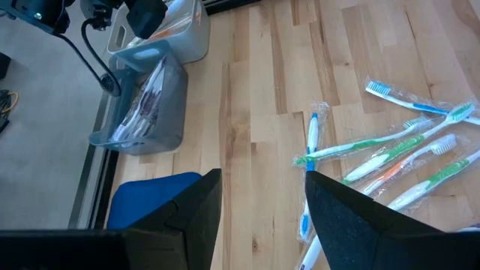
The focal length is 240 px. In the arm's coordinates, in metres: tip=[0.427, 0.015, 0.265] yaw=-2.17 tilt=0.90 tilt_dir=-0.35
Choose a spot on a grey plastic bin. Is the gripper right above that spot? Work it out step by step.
Grey plastic bin: at (162, 139)
Going straight down, the gripper lands at: (309, 241)
Offset right in the image ≈ -0.211 m
Offset up in the image ≈ 0.158 m
Image right, in the arm's axes = (cos(yaw), sin(yaw)) = (cos(-2.17), sin(-2.17)) = (-0.564, -0.826)
Image up, in the arm's axes = (-sin(yaw), cos(yaw)) = (0.826, -0.564)
Move = offset right * image right + offset up * image up = -0.211 * (-0.564, -0.826) + 0.158 * (0.826, -0.564) = (0.250, 0.085) m
New position = tip + move = (0.427, 0.015) + (0.250, 0.085) = (0.677, 0.100) m
Distance to move = sqrt(0.250^2 + 0.085^2) = 0.264 m
Lined up (within 0.02 m)? 0.264 >= 0.02, so no
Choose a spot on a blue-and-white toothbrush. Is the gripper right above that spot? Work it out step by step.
Blue-and-white toothbrush: at (377, 88)
Going straight down, the gripper lands at: (309, 241)
Offset right in the image ≈ 0.129 m
Offset up in the image ≈ 0.199 m
Image right, in the arm's axes = (cos(yaw), sin(yaw)) = (cos(-2.17), sin(-2.17)) = (-0.564, -0.826)
Image up, in the arm's axes = (-sin(yaw), cos(yaw)) = (0.826, -0.564)
Move = offset right * image right + offset up * image up = 0.129 * (-0.564, -0.826) + 0.199 * (0.826, -0.564) = (0.092, -0.219) m
New position = tip + move = (0.427, 0.015) + (0.092, -0.219) = (0.519, -0.204) m
Distance to move = sqrt(0.092^2 + (-0.219)^2) = 0.238 m
Lined up (within 0.02 m)? 0.238 >= 0.02, so no
